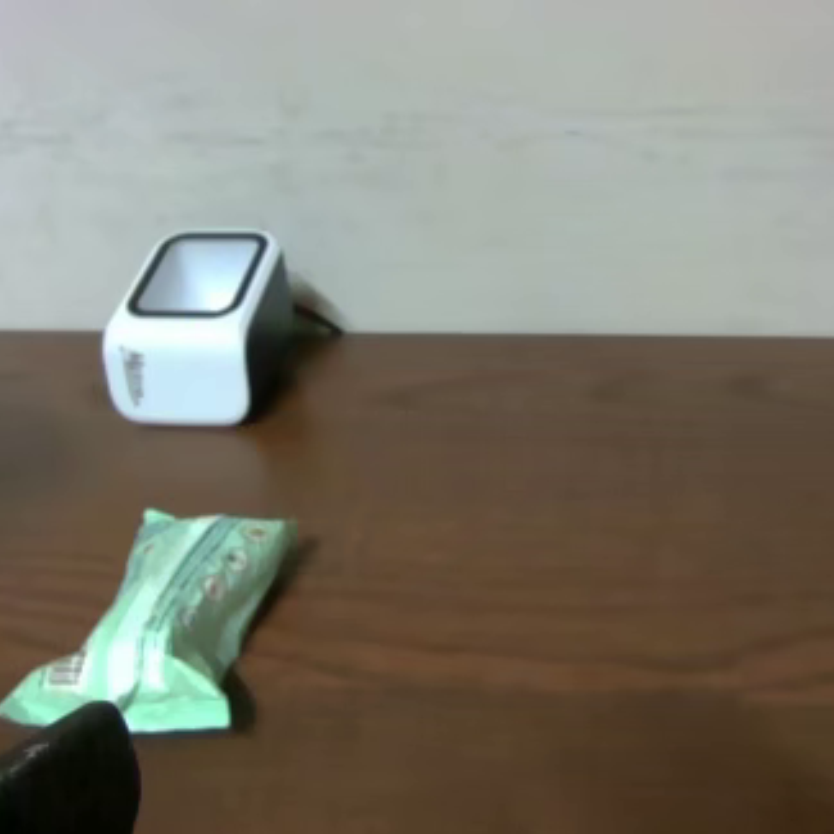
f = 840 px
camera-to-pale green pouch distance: 28.4 centimetres
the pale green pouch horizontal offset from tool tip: left: 13.0 centimetres
